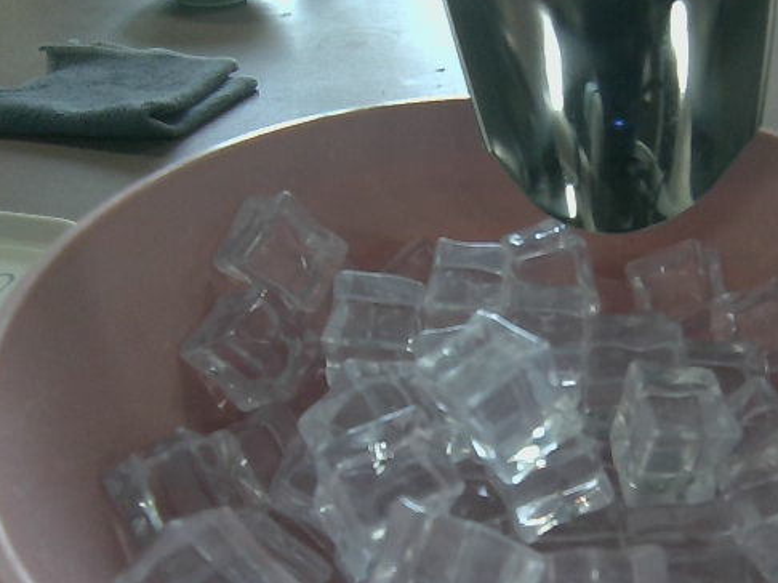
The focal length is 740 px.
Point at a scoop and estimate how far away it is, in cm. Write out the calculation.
Pixel: (618, 103)
Endpoints: (477, 113), (761, 113)
Size in pixels = 761 - 477 = 284 px
Actual size ≈ 7.7 cm
Distance = focal length * actual size / size in pixels = 740 * 7.7 / 284 = 20.1 cm
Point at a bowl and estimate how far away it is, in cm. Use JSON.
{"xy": [88, 383], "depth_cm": 15.5}
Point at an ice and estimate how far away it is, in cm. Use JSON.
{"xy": [277, 247], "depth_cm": 19.8}
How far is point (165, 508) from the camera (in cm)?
14.5
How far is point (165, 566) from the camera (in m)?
0.121
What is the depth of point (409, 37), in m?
0.583
